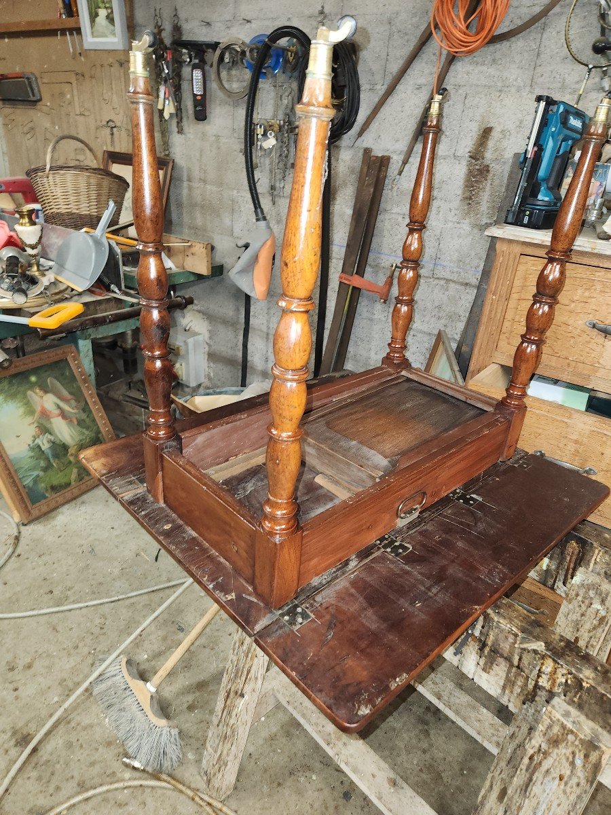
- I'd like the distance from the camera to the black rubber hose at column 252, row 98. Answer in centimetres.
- 218 cm
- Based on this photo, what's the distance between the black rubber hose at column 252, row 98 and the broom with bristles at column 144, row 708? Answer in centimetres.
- 190 cm
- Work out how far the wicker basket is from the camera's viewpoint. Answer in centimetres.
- 218 cm
